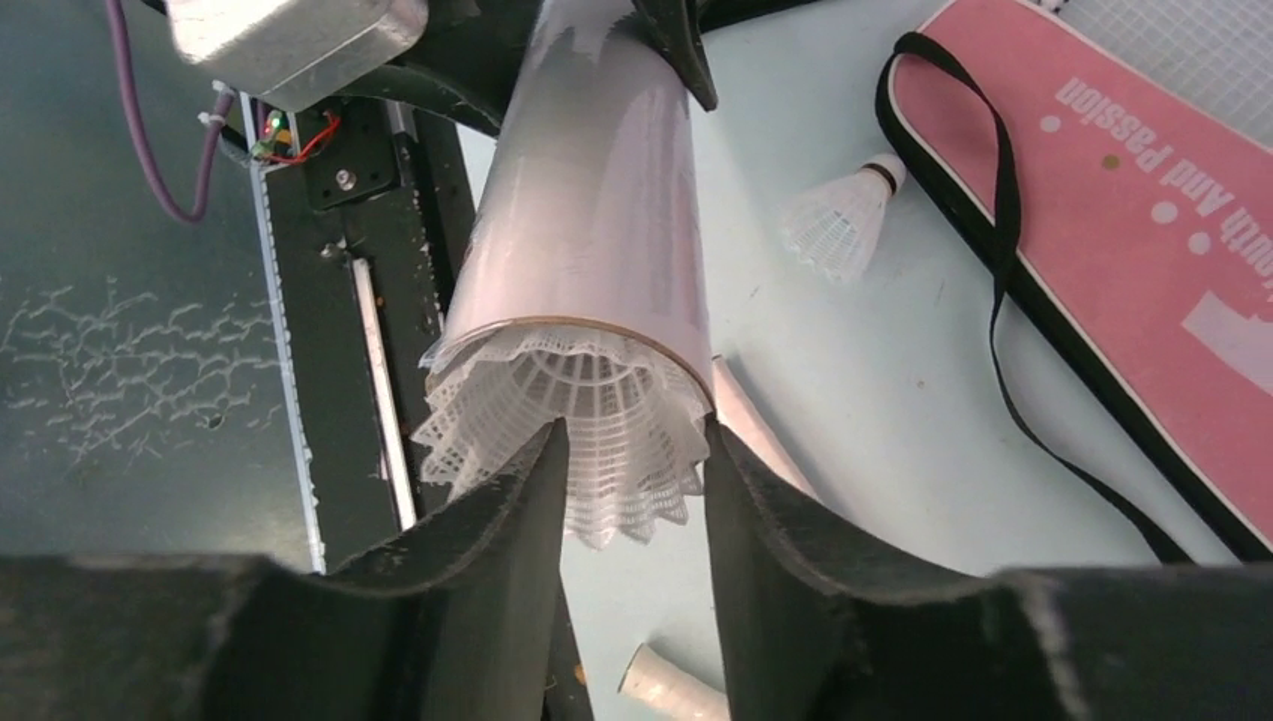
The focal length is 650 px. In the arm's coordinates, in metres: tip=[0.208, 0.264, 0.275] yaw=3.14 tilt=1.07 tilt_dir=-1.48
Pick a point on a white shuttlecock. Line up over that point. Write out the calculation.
White shuttlecock: at (833, 218)
Going straight down, the gripper lands at: (642, 436)
Gap right in the image ≈ 0.077 m
Gap up in the image ≈ 0.134 m
Image right, in the arm's axes = (cos(yaw), sin(yaw)) = (cos(3.14), sin(3.14)) = (-1.000, 0.002)
Image up, in the arm's axes = (-sin(yaw), cos(yaw)) = (-0.002, -1.000)
Move = gap right × image right + gap up × image up = 0.077 × (-1.000, 0.002) + 0.134 × (-0.002, -1.000) = (-0.077, -0.134) m
Goal = tip + move = (0.208, 0.264) + (-0.077, -0.134) = (0.131, 0.130) m
Distance to move = √((-0.077)² + (-0.134)²) = 0.155 m
Lined up before the move (within 0.02 m)? 0.155 ≥ 0.02, so no
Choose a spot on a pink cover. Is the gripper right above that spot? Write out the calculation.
Pink cover: at (1147, 184)
Going straight down, the gripper lands at: (642, 436)
Gap right in the image ≈ 0.246 m
Gap up in the image ≈ 0.147 m
Image right, in the arm's axes = (cos(yaw), sin(yaw)) = (cos(3.14), sin(3.14)) = (-1.000, 0.002)
Image up, in the arm's axes = (-sin(yaw), cos(yaw)) = (-0.002, -1.000)
Move = gap right × image right + gap up × image up = 0.246 × (-1.000, 0.002) + 0.147 × (-0.002, -1.000) = (-0.246, -0.147) m
Goal = tip + move = (0.208, 0.264) + (-0.246, -0.147) = (-0.038, 0.117) m
Distance to move = √((-0.246)² + (-0.147)²) = 0.287 m
Lined up (within 0.02 m)? 0.287 ≥ 0.02, so no
